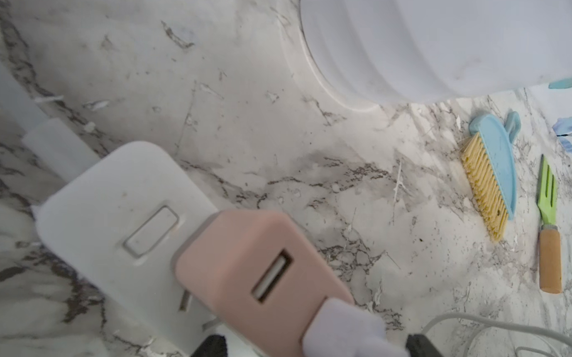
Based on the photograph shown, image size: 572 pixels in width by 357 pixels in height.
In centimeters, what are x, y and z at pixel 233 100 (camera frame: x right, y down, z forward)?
(-2.5, -3.6, 14.2)

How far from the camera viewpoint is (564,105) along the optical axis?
0.42 meters

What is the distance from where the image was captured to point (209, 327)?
0.304ft

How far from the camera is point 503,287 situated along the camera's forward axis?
0.29 meters

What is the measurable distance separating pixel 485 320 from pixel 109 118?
34.4cm

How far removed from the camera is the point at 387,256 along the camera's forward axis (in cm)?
19.4

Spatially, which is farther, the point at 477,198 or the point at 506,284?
the point at 506,284

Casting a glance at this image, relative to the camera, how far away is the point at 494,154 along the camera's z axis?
287 mm

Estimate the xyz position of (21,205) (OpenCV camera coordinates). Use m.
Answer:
(-0.087, 0.009, 0.101)

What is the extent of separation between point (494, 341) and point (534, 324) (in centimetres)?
12.7

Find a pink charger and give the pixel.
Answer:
(249,275)

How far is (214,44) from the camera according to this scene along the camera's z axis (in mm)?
139

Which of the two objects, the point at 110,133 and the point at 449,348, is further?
the point at 449,348

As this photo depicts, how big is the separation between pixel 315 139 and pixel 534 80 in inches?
4.08

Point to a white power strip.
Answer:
[115,211]

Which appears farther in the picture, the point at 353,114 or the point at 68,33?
the point at 353,114

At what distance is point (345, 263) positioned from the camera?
0.567 feet

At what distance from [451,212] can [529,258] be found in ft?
0.68

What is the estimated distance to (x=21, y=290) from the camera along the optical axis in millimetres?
99
